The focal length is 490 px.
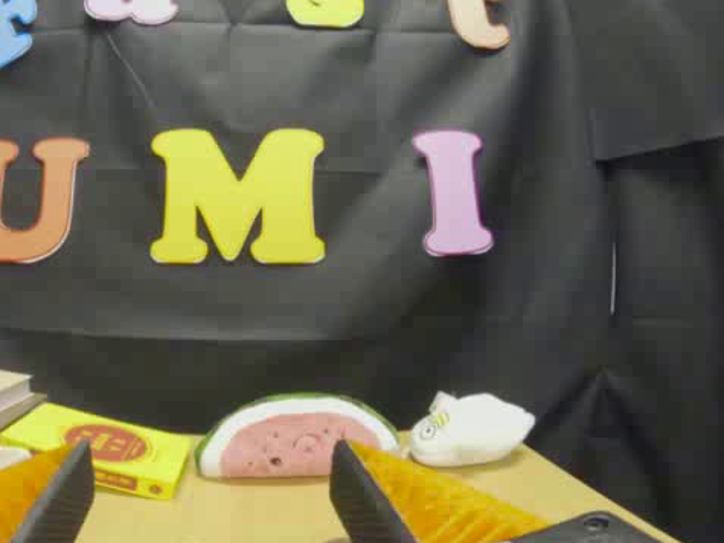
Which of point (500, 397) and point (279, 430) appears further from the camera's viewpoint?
point (500, 397)

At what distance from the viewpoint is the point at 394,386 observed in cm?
101.1

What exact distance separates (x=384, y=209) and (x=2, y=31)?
105.7 centimetres

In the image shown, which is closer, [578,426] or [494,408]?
[494,408]

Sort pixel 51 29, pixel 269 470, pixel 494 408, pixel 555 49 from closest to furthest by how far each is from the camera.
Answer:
pixel 269 470 < pixel 494 408 < pixel 51 29 < pixel 555 49

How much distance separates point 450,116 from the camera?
1.027 m

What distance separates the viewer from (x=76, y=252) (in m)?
0.869

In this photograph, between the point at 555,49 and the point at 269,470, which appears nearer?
the point at 269,470

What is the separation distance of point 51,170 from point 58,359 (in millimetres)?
464

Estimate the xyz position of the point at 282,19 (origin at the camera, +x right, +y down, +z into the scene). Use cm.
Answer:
(-14.7, -64.6, 95.9)

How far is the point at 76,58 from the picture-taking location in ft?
2.841

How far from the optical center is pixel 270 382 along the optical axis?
3.103 ft

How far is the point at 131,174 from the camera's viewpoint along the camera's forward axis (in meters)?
0.900

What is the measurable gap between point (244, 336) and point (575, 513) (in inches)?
27.85

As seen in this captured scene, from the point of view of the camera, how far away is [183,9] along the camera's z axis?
0.913m

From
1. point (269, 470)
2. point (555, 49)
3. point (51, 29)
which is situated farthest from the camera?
point (555, 49)

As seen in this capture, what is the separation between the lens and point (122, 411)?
876mm

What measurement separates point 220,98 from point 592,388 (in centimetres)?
115.1

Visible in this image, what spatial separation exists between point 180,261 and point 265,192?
0.759ft

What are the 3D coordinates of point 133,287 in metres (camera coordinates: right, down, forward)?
(-0.444, 0.042, 0.892)

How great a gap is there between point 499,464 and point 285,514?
369 mm

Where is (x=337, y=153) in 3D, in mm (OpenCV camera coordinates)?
(-44, -275, 982)

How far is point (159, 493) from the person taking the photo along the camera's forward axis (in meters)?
0.547
